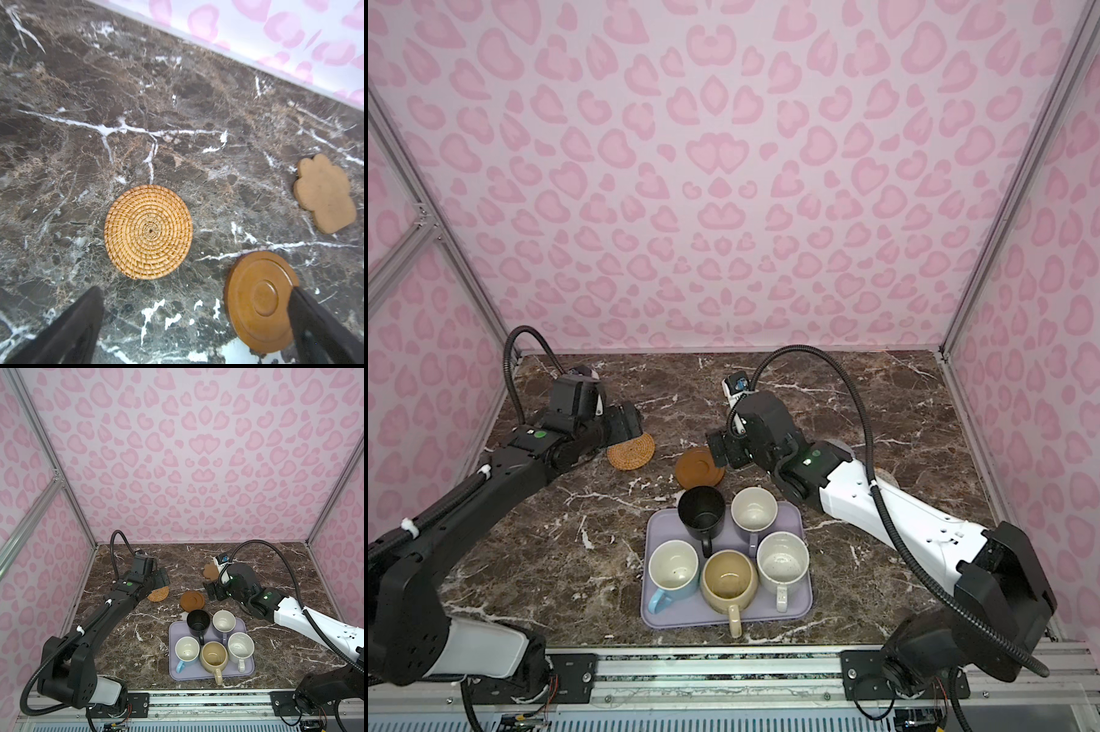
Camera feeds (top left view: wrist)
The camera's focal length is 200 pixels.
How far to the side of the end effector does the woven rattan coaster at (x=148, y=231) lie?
5.3 cm left.
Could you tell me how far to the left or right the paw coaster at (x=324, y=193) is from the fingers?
22.2 cm right.
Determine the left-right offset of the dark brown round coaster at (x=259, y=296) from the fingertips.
8.8 cm right.
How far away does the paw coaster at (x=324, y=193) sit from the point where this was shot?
33.9 cm.
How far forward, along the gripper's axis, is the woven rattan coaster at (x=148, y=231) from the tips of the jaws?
13.7 cm.
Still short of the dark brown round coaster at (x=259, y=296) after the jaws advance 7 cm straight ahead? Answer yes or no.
Yes.
